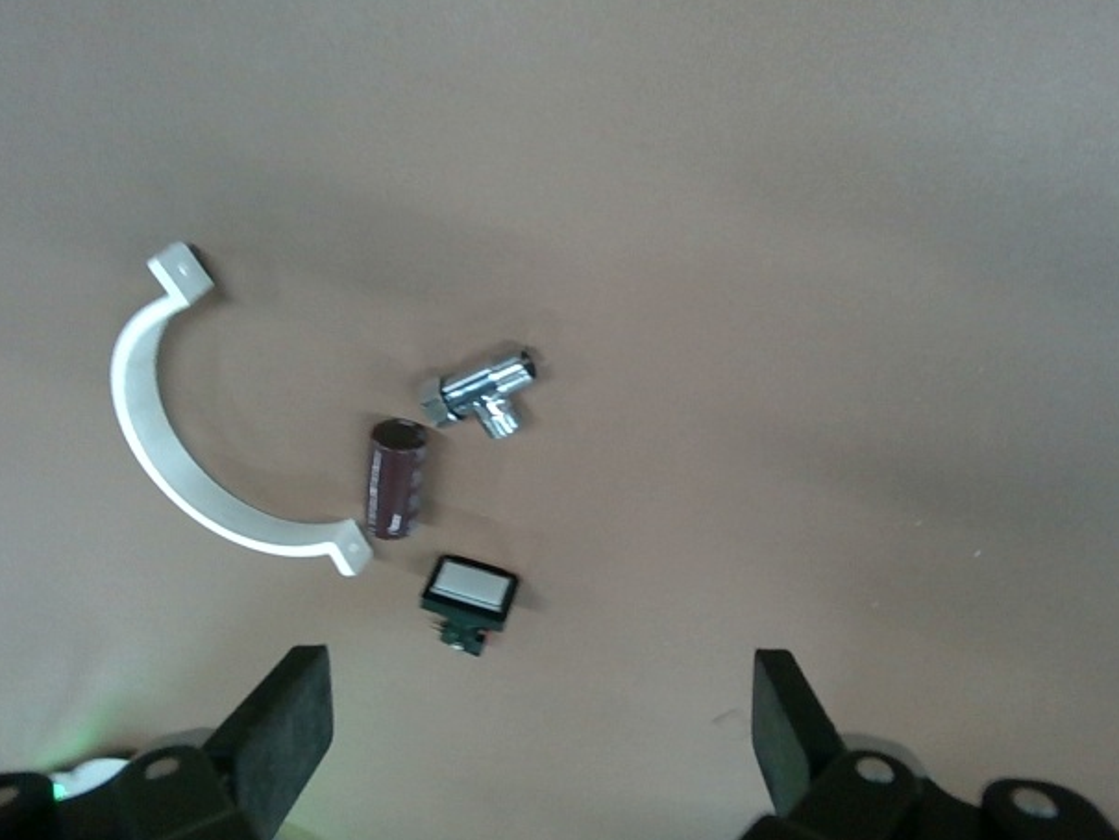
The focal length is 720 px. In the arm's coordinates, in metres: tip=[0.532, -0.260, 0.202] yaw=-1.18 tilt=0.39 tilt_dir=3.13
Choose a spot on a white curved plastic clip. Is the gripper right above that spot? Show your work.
White curved plastic clip: pixel (156, 444)
Where the gripper would land: (629, 363)
Offset right in the picture ≈ -0.269 m
Offset up in the picture ≈ -0.057 m
Picture right, in the arm's axes = (cos(yaw), sin(yaw)) = (cos(-1.18), sin(-1.18)) = (0.381, -0.925)
Picture up, in the arm's axes = (-sin(yaw), cos(yaw)) = (0.925, 0.381)
Move = offset right × picture right + offset up × picture up = -0.269 × (0.381, -0.925) + (-0.057) × (0.925, 0.381) = (-0.155, 0.227) m
Goal = tip + move = (0.532, -0.260) + (-0.155, 0.227) = (0.377, -0.033) m
Length of the move = √((-0.155)² + 0.227²) = 0.275 m
Lined up (within 0.02 m)? 0.275 ≥ 0.02, so no
